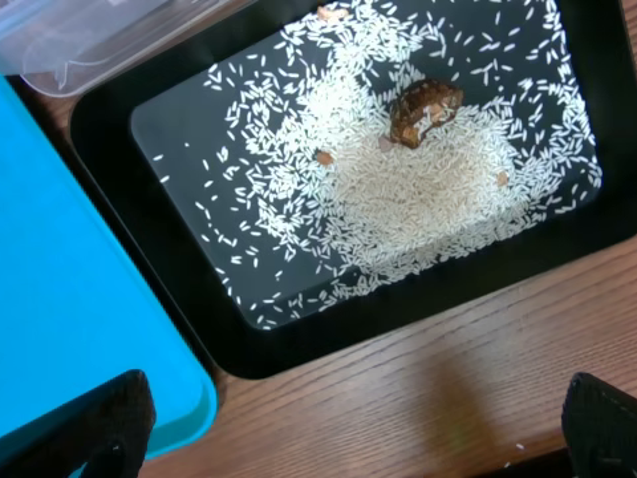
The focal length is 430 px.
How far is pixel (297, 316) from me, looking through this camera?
11.8 inches.
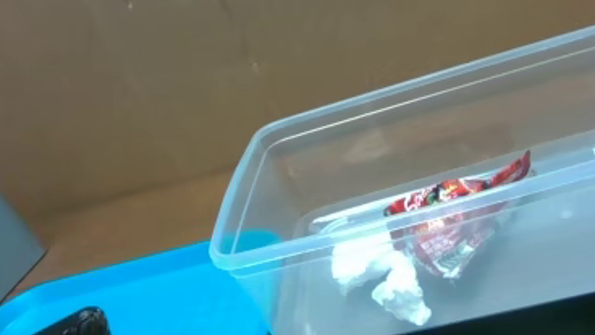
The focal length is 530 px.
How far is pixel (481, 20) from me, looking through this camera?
21.6 inches.
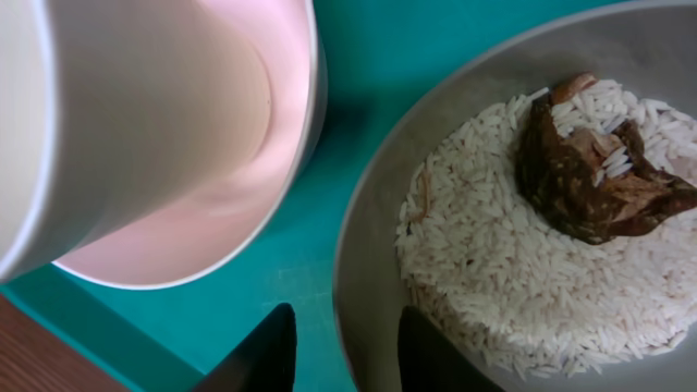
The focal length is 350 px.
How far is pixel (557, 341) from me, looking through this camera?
4.4 inches.
